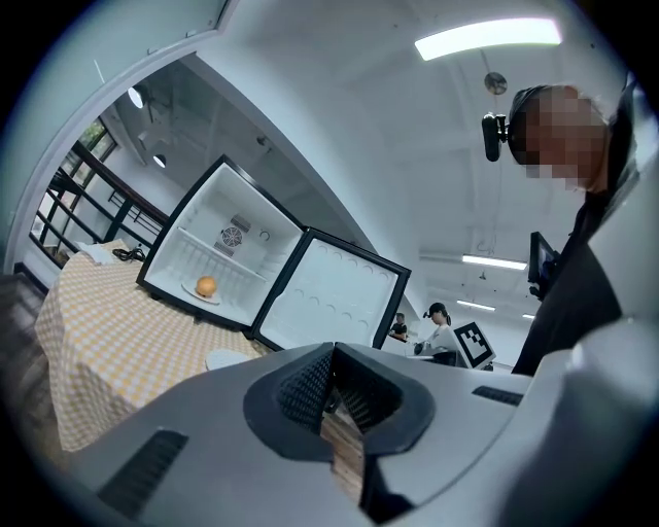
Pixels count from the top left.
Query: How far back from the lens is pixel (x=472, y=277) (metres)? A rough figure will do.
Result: 3.68
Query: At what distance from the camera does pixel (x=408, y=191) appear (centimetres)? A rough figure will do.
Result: 276
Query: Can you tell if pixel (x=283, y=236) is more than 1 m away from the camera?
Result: no
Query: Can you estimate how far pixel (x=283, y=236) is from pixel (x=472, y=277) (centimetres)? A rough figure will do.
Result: 532
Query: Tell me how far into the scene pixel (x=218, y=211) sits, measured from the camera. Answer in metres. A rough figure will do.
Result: 0.55
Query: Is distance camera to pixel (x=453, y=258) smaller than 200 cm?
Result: no
